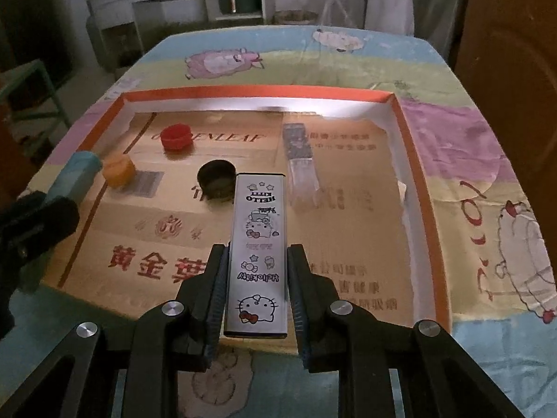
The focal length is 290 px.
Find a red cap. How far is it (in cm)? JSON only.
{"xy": [175, 137], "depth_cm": 25.9}
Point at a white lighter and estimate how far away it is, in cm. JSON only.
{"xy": [255, 308], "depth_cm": 10.3}
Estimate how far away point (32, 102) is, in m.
1.79
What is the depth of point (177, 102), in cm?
29.8
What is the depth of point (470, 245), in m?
0.17
